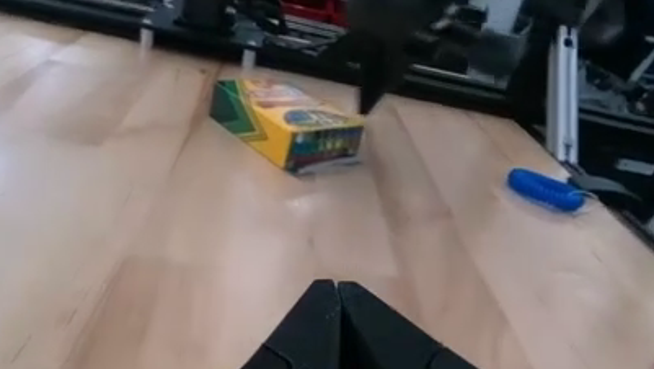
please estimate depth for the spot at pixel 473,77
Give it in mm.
655
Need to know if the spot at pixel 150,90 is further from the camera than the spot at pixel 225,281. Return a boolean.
True
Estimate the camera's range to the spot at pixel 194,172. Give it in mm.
322
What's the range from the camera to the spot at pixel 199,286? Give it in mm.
227
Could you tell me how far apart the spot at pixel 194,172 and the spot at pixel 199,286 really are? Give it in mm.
111
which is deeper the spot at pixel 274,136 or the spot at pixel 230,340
spot at pixel 274,136
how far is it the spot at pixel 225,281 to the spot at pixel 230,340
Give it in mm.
37
